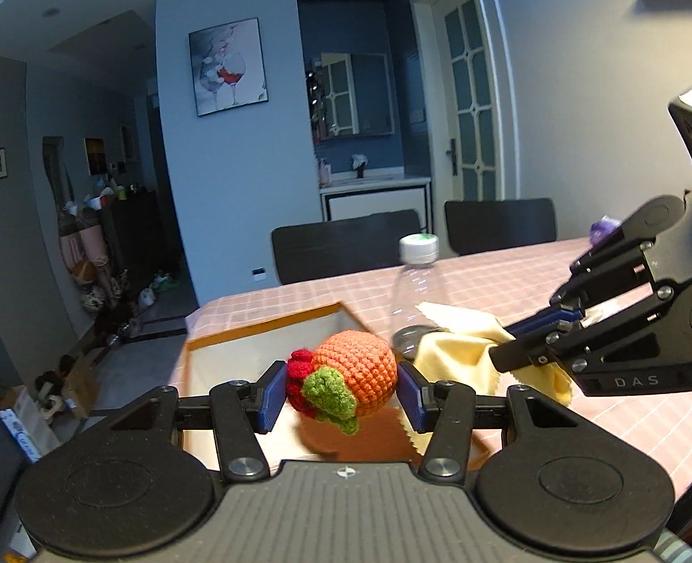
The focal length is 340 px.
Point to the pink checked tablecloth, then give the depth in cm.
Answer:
(524, 281), 68.0 cm

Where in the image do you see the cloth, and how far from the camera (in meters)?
(456, 349), 0.180 meters

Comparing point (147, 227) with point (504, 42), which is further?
point (147, 227)

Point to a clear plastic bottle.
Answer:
(416,286)

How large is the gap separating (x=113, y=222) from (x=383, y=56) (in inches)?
103.68

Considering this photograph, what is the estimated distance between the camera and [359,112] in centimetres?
239.3

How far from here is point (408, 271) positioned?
0.898 ft

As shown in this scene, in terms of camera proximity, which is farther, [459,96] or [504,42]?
[459,96]

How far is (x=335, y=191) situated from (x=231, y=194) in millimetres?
658

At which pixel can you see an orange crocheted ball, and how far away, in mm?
(355, 371), 129 mm

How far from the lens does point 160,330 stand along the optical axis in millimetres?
2235

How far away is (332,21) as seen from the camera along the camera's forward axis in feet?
6.793

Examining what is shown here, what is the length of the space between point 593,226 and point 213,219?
193.8 cm

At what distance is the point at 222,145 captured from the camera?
1.774 metres

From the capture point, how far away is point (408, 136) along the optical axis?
238.2 centimetres

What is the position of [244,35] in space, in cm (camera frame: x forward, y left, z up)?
(153.0, 60.5, 145.6)

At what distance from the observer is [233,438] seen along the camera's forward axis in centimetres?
7.1

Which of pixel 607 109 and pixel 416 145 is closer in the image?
pixel 607 109

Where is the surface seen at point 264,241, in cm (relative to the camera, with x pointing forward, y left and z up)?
(202.8, 50.5, 24.9)

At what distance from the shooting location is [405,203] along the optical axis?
2.167 m

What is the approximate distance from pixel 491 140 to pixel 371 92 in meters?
1.228

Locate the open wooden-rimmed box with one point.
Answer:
(263, 326)
